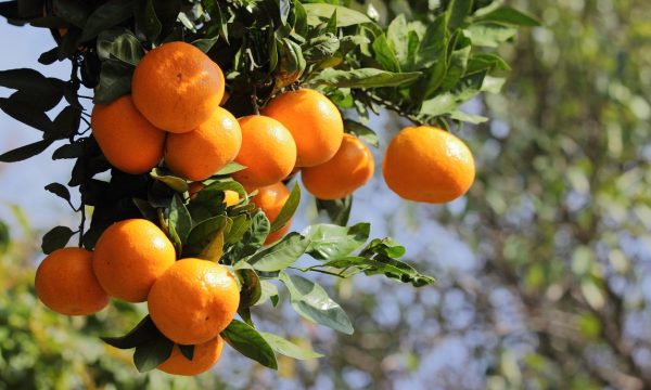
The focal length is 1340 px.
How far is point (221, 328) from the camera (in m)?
0.828
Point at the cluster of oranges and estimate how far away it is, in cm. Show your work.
Pixel: (195, 156)
Opposite edges: (36, 276), (449, 133)
Size in pixels = sqrt((449 - 36)**2 + (276 - 133)**2) = 437 px
True size ~ 27.7 cm
Depth = focal length * true size / size in pixels = 1340 * 27.7 / 437 = 84.9 cm
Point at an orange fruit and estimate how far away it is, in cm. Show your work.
Pixel: (428, 165)
Opposite edges: (384, 157), (474, 173)
Size in pixels = sqrt((474 - 384)**2 + (173 - 157)**2) = 91 px
True size ~ 6.8 cm
Depth = focal length * true size / size in pixels = 1340 * 6.8 / 91 = 100.1 cm
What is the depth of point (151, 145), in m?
0.844
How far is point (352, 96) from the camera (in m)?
1.015
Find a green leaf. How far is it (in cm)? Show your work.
Pixel: (364, 78)
Opposite edges: (310, 80), (421, 74)
Size in pixels = sqrt((421 - 310)**2 + (80 - 74)**2) = 111 px
True size ~ 7.7 cm
Depth = focal length * true size / size in pixels = 1340 * 7.7 / 111 = 93.0 cm
